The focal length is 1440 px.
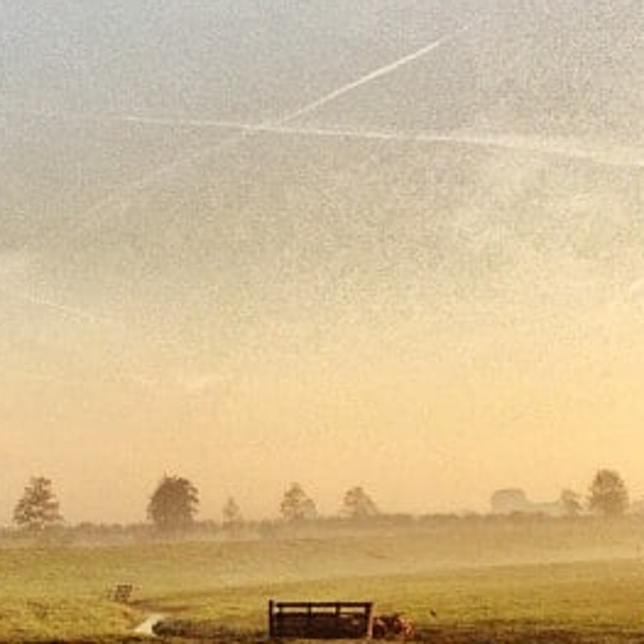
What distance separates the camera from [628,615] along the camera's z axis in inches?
2645

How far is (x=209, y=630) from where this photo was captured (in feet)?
240

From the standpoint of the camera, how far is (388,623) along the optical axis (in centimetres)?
5950

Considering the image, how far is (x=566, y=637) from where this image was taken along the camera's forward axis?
57034 mm

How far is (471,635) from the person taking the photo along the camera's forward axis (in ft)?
199
